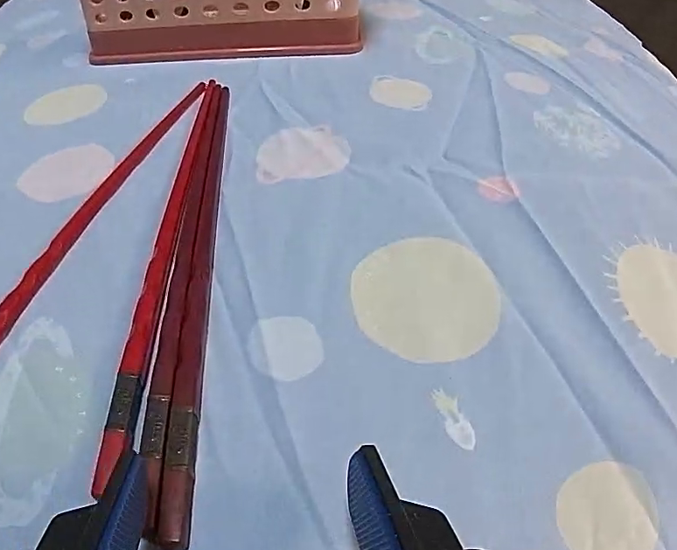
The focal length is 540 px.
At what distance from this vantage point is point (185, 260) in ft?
0.60

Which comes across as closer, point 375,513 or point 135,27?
point 375,513

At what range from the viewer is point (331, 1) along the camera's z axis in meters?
0.31

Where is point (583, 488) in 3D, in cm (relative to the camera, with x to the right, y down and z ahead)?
(7.1, 5.7, 13.3)

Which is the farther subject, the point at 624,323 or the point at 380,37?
the point at 380,37

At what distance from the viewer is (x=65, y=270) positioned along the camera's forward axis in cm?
18.3

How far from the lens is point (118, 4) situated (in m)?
0.30

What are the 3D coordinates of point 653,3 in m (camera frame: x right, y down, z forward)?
(0.589, -0.497, 0.772)

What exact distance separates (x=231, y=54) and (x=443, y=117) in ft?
0.47

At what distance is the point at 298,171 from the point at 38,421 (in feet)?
0.47

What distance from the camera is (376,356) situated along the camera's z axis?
162 mm

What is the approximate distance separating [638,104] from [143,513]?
0.36 metres

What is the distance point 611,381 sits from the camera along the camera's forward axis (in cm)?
15.8

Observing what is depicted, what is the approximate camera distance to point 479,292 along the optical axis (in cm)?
18.2

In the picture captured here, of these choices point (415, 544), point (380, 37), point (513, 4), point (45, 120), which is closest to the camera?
point (415, 544)

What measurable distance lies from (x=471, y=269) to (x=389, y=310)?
3.7 centimetres

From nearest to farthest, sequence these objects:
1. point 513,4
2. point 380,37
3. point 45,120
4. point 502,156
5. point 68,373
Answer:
point 68,373 → point 502,156 → point 45,120 → point 380,37 → point 513,4

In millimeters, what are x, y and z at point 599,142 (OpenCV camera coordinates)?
(143, -73, 264)

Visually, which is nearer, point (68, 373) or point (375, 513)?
point (375, 513)

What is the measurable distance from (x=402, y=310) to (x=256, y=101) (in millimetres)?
155

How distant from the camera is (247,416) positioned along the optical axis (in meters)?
0.14

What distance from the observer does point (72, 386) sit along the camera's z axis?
14.8cm

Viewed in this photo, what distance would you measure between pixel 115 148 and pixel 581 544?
0.25 meters
